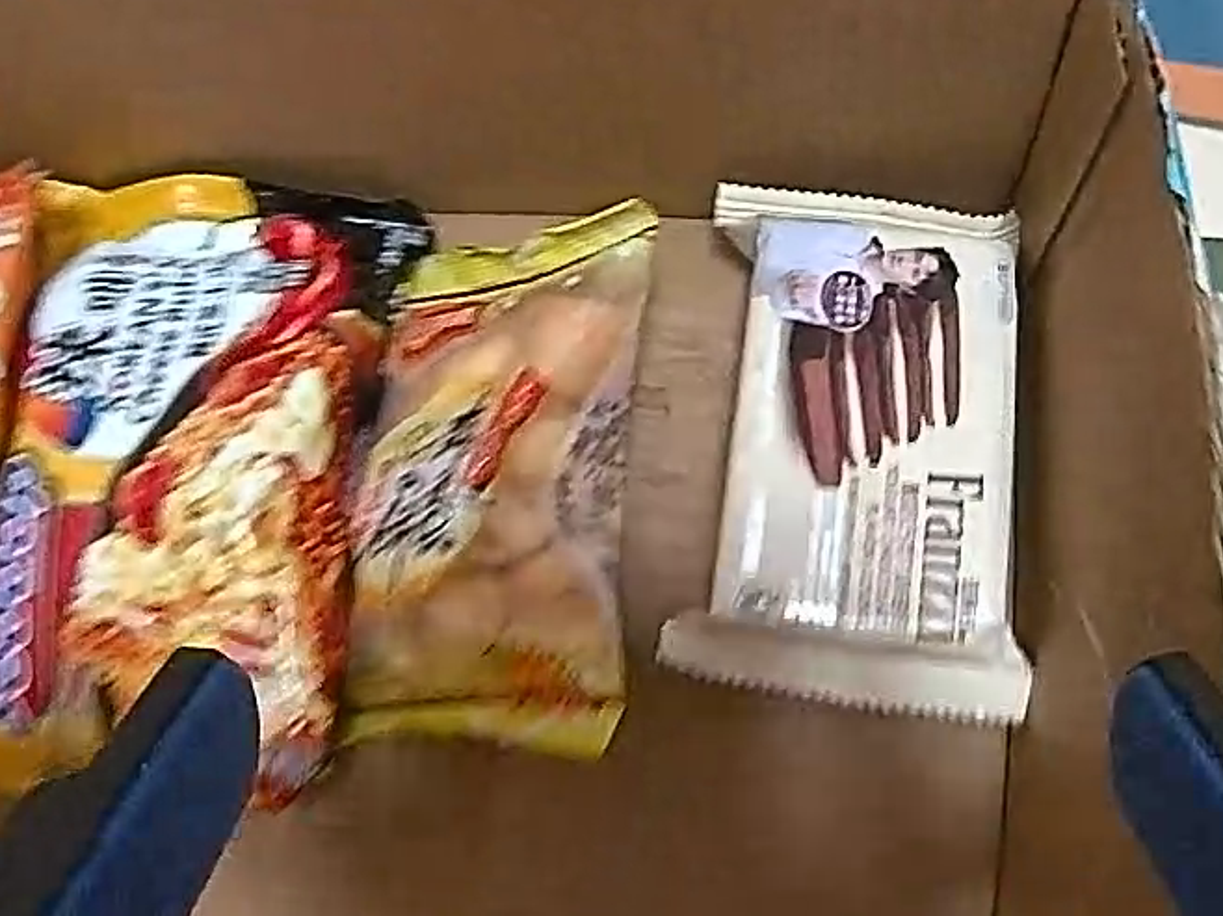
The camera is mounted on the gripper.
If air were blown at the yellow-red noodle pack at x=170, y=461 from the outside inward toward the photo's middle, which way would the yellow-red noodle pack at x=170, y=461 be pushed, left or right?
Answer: Right
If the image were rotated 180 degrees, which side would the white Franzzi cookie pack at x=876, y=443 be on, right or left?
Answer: Left
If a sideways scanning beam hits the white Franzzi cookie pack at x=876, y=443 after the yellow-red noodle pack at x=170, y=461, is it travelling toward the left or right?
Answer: Right
